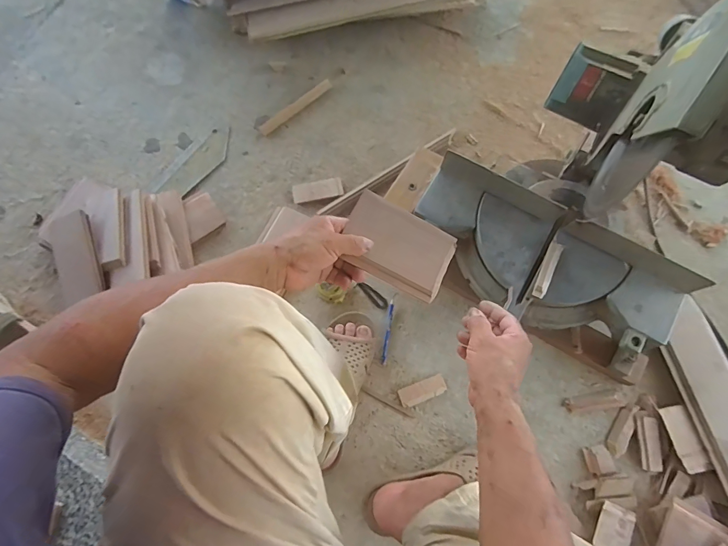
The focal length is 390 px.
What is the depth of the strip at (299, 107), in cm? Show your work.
Edges: (259, 132), (330, 81)
Physical size across the view ~ 19.4 cm
Apparent size = sqrt((330 - 259)**2 + (132 - 81)**2) = 87 px
Depth = focal length * physical size / apparent size = 390 * 19.4 / 87 = 87.0 cm
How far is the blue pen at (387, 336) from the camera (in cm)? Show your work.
Edges: (392, 299), (383, 364)
Physical size across the view ~ 12.4 cm
Apparent size = sqrt((392 - 383)**2 + (364 - 299)**2) = 66 px
Depth = focal length * physical size / apparent size = 390 * 12.4 / 66 = 73.3 cm
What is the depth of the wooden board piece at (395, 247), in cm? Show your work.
Edges: (347, 218), (445, 272)
Physical size across the view ~ 14.9 cm
Apparent size = sqrt((445 - 347)**2 + (272 - 218)**2) = 112 px
Depth = focal length * physical size / apparent size = 390 * 14.9 / 112 = 51.9 cm
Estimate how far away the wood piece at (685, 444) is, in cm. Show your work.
Edges: (669, 406), (700, 472)
Physical size across the view ~ 12.2 cm
Apparent size = sqrt((700 - 669)**2 + (472 - 406)**2) = 73 px
Depth = focal length * physical size / apparent size = 390 * 12.2 / 73 = 65.2 cm
